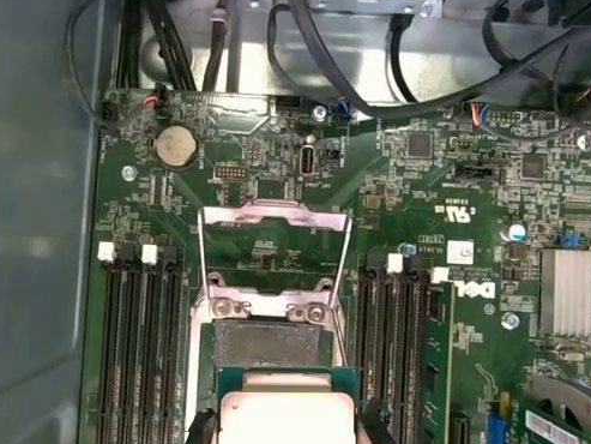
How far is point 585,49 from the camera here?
0.808ft

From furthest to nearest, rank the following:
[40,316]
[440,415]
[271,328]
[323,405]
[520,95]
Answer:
[520,95], [271,328], [440,415], [40,316], [323,405]

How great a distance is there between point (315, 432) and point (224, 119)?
0.157 metres

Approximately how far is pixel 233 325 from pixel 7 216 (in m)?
0.115

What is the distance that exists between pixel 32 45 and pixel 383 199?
16.8cm

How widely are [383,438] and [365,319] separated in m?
0.106

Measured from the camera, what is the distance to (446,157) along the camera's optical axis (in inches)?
9.76

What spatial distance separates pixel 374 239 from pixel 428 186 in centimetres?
3.9

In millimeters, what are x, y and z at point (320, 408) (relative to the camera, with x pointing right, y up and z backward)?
(8, -59, -149)

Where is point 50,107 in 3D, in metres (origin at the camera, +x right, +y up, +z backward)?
(-0.098, 0.046, -0.184)

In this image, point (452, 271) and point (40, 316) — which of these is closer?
point (40, 316)

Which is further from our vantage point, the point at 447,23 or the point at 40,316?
the point at 447,23

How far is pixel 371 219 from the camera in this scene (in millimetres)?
243

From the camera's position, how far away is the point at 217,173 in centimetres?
23.9

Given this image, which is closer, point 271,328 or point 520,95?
point 271,328

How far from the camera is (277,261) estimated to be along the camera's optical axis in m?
0.238

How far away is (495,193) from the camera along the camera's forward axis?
248 mm

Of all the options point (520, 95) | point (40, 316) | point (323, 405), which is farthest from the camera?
point (520, 95)

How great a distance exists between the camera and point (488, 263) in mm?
245

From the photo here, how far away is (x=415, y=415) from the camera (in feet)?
0.769

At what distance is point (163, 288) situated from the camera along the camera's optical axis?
0.230m

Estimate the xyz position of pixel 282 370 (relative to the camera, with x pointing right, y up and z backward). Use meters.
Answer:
(-0.004, -0.049, -0.157)

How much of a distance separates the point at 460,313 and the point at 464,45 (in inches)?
5.71
